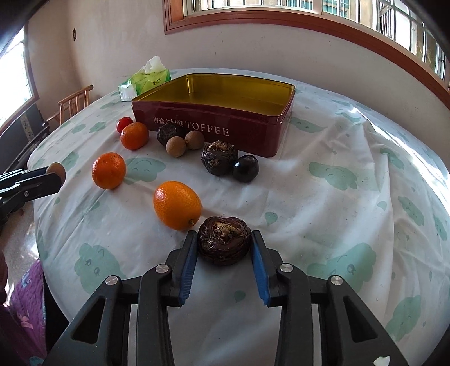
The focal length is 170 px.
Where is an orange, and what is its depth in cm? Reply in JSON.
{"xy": [177, 205], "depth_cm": 11.7}
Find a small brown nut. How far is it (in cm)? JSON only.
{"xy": [175, 146], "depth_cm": 18.3}
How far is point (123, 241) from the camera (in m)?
0.13
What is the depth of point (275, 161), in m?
0.19
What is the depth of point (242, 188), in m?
0.16
